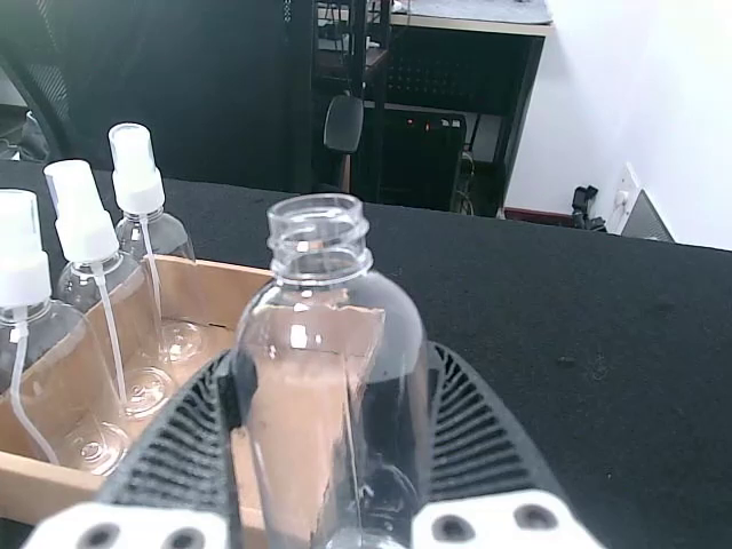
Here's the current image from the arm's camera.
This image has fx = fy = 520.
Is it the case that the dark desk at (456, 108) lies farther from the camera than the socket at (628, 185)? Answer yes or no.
yes

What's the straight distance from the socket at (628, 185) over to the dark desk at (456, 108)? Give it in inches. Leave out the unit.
23.2

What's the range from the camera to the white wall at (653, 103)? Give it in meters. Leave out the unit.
1.279

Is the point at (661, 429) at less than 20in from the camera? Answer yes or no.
yes

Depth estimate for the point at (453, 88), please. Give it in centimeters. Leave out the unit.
165.3

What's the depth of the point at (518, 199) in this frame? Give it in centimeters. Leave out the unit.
176.9

